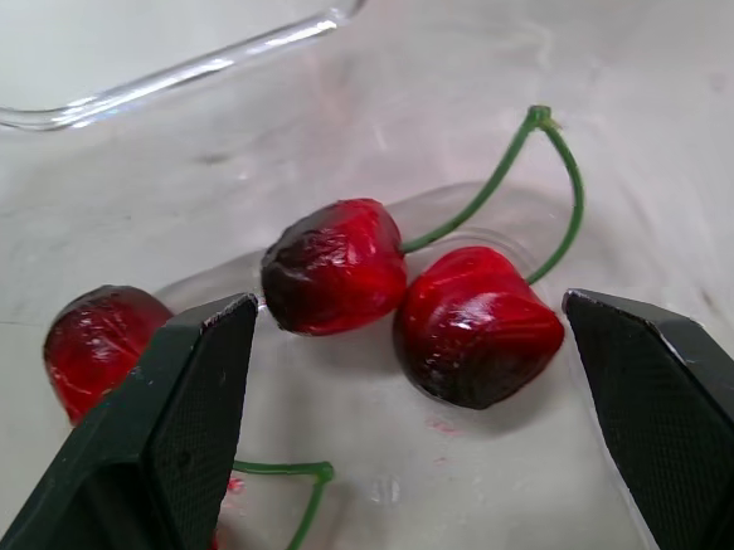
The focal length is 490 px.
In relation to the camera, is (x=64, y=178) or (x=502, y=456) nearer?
(x=502, y=456)

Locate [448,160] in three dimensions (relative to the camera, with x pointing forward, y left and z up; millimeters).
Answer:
(114, -19, 27)

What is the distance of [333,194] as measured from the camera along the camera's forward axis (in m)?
0.117

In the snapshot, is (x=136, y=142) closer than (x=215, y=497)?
No

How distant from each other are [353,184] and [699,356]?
3.01 inches

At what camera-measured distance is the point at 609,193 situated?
11.0 cm

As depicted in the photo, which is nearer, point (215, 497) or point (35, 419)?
point (215, 497)

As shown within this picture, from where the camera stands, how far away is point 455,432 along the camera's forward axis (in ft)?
0.332

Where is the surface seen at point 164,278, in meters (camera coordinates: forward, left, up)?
(0.116, 0.048, -0.001)

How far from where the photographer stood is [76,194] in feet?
0.394

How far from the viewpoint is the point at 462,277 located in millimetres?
97

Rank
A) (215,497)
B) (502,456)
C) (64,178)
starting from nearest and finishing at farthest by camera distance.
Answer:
(215,497) → (502,456) → (64,178)

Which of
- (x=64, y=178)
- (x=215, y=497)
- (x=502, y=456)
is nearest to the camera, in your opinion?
(x=215, y=497)

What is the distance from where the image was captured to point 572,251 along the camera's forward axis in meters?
0.107

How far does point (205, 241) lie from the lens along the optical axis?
0.117 meters

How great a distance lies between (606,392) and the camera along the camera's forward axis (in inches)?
3.42

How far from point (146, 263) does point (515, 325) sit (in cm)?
8.4

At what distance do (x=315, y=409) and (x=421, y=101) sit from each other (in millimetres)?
75

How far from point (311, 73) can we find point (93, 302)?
72 millimetres

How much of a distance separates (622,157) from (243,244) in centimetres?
8.9

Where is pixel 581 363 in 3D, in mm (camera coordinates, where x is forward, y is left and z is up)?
(101, -44, -18)

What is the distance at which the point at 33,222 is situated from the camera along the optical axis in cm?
11.9

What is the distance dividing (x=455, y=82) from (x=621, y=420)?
0.082 metres
